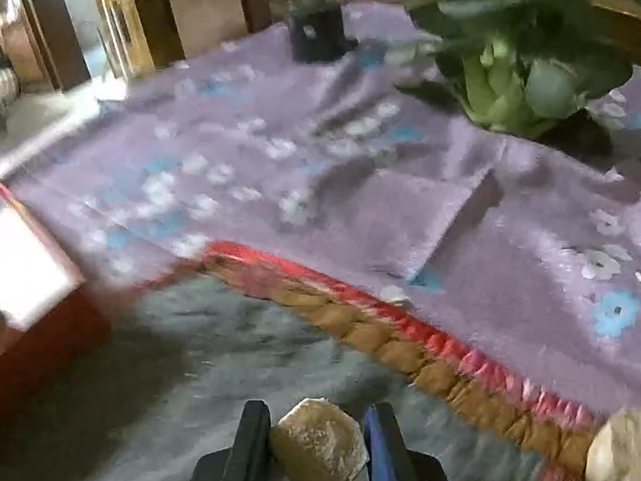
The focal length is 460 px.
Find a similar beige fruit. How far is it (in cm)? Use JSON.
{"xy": [319, 448], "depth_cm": 10.7}
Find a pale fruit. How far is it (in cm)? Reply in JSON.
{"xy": [628, 455], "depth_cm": 10.9}
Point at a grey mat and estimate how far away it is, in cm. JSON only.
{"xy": [186, 368], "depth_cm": 18.2}
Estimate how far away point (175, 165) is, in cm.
31.1
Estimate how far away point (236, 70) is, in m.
0.433
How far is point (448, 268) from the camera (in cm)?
20.4
